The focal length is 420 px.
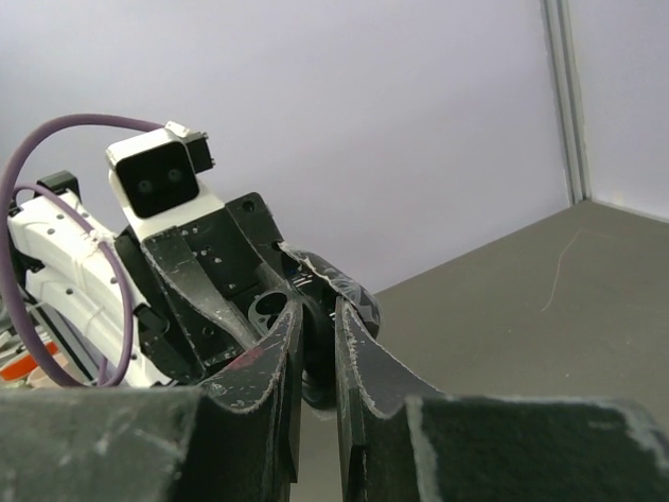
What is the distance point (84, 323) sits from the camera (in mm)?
445

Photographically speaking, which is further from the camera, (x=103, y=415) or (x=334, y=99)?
(x=334, y=99)

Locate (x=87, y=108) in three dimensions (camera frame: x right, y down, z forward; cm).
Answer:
(-38.0, -21.9, 63.3)

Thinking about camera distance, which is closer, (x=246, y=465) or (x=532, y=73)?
(x=246, y=465)

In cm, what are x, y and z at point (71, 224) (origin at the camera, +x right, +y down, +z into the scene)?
(-25.6, -2.6, 39.9)

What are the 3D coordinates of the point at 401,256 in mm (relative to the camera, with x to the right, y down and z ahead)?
(133, 10, 828)

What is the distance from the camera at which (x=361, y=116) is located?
72.5 centimetres

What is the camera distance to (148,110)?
0.652 m

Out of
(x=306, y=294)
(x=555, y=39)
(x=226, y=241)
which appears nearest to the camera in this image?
(x=306, y=294)

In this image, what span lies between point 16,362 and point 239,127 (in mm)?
636

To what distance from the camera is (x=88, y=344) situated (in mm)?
748

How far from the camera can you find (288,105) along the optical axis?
0.695m

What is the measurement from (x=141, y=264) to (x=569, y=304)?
0.543 metres

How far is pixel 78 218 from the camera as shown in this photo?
15.91 inches

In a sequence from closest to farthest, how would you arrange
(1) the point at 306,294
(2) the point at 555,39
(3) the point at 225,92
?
(1) the point at 306,294, (3) the point at 225,92, (2) the point at 555,39

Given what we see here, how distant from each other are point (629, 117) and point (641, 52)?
104mm

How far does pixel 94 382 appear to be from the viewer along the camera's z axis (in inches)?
29.89

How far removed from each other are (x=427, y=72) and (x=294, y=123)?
25.1cm

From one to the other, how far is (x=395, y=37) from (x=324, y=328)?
0.670 metres

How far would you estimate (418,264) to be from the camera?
84.2 centimetres

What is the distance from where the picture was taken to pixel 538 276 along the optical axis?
0.655 meters

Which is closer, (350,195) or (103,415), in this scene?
(103,415)

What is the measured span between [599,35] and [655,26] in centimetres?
9.9
